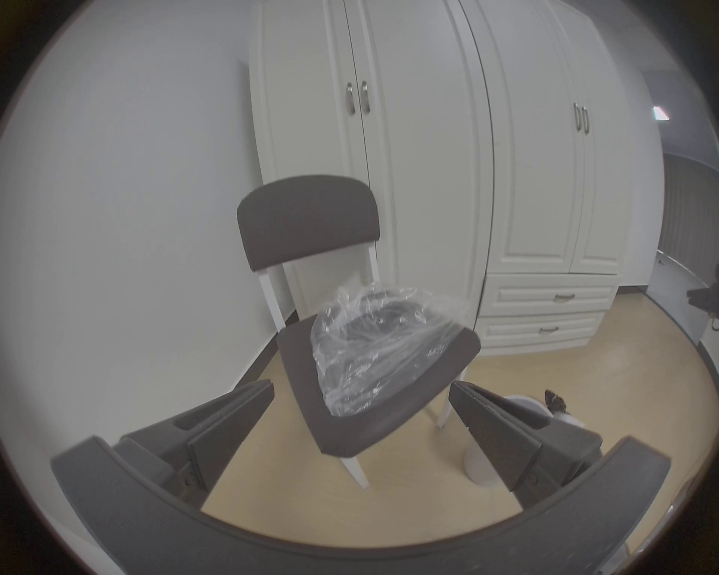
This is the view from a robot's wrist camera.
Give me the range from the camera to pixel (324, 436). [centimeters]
24.0 cm

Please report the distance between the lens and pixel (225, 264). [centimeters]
72.9 cm

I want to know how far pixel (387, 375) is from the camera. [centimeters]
28.6 cm

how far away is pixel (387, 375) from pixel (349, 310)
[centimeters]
18.8 cm

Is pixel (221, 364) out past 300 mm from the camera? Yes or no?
yes

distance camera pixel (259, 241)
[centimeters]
41.1 cm

